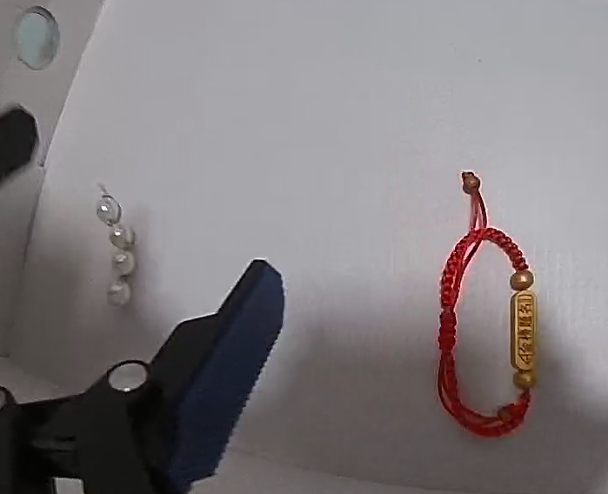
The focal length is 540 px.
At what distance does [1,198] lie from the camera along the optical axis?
0.816ft

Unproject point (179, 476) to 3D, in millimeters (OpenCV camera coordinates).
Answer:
(-20, 33, 72)

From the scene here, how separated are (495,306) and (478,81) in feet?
0.31

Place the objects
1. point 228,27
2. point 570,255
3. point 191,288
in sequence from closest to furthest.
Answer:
point 570,255, point 191,288, point 228,27

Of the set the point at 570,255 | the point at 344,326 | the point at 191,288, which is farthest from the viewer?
the point at 191,288

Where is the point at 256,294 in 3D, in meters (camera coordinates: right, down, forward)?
(-0.010, 0.010, 0.107)

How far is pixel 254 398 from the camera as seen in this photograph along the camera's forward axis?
21.1cm

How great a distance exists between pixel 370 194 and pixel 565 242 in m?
0.08

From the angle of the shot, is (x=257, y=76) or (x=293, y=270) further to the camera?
(x=257, y=76)

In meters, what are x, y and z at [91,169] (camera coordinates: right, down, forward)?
(-0.112, -0.034, 0.262)

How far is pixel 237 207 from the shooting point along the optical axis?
0.755 ft

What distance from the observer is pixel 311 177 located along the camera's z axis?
0.22m

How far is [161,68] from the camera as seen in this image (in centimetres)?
26.2

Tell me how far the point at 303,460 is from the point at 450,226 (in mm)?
110

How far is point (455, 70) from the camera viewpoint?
0.21 metres

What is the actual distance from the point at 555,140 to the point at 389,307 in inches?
3.69

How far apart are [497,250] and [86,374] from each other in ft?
0.64

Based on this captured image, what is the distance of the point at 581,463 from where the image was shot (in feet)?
0.55

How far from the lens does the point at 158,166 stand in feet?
0.81

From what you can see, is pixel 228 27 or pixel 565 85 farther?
pixel 228 27

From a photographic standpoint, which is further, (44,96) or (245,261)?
(44,96)

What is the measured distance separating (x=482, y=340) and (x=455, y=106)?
0.10m

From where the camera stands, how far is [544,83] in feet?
0.65
